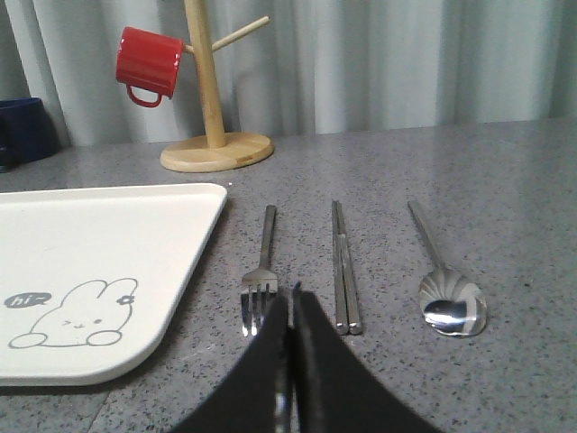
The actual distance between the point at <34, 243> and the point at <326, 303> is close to 267 millimeters.
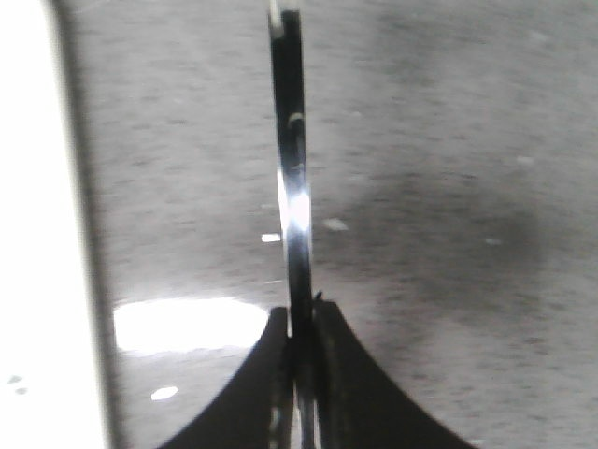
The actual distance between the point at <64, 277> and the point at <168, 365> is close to 59 millimeters.
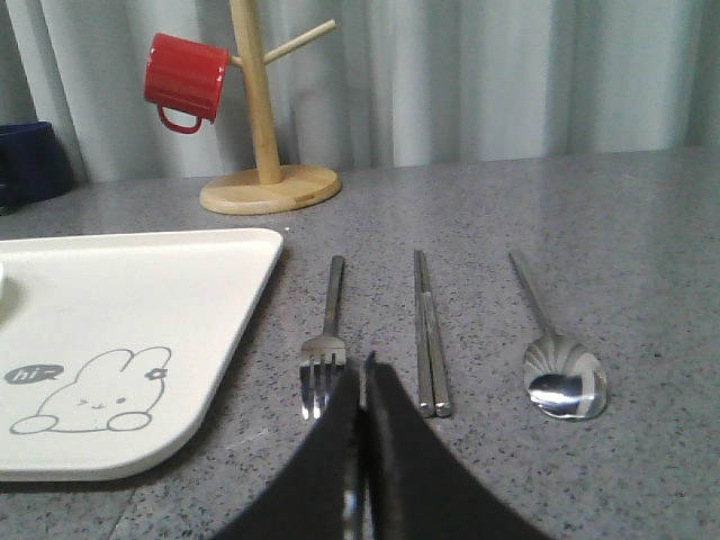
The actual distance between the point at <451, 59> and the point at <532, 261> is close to 320 millimeters.
